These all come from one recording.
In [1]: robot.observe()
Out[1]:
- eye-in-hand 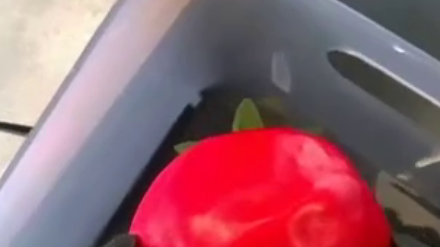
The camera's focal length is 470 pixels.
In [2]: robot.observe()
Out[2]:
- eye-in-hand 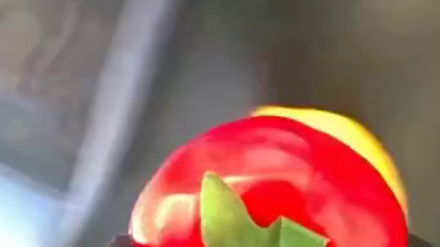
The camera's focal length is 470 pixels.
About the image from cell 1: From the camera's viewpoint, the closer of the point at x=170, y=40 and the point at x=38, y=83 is the point at x=170, y=40.
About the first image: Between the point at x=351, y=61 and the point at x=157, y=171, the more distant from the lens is the point at x=157, y=171.
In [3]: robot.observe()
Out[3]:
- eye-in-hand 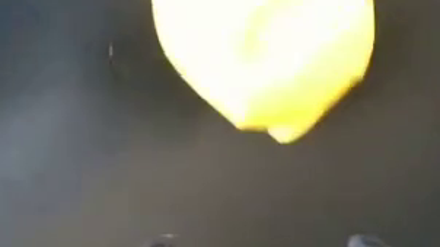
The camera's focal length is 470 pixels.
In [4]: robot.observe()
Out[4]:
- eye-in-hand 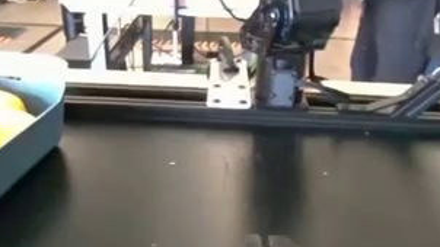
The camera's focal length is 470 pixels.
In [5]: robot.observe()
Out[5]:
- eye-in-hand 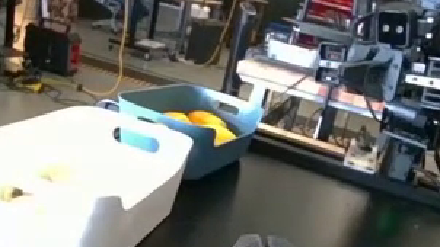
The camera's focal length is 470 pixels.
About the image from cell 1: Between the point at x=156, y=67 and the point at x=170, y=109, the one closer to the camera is the point at x=156, y=67.
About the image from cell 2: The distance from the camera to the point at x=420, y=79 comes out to 190 mm.
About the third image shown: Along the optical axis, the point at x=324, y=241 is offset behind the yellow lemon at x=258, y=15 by 69 mm.
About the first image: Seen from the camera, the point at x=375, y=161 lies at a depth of 157 mm.
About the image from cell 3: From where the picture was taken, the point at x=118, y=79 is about 143 mm away.
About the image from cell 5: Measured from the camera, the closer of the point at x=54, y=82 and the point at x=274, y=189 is the point at x=274, y=189.
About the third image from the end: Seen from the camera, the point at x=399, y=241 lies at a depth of 165 mm.
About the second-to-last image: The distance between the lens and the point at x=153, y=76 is 686 mm.
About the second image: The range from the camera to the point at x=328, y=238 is 84 mm.
